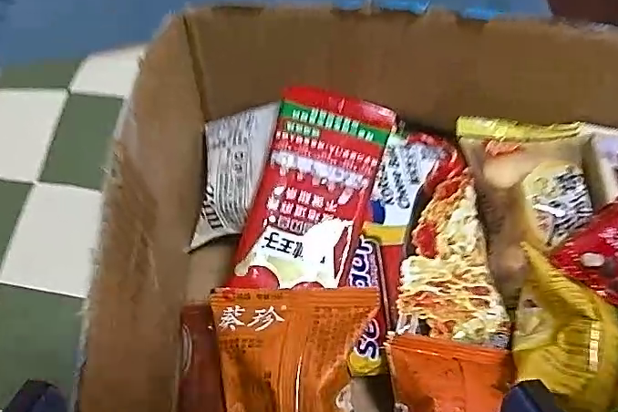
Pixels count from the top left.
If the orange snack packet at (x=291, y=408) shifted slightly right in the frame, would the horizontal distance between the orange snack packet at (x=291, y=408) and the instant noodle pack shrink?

yes

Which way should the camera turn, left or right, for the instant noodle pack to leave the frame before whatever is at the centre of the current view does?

left

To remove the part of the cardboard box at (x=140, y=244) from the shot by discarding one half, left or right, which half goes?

left

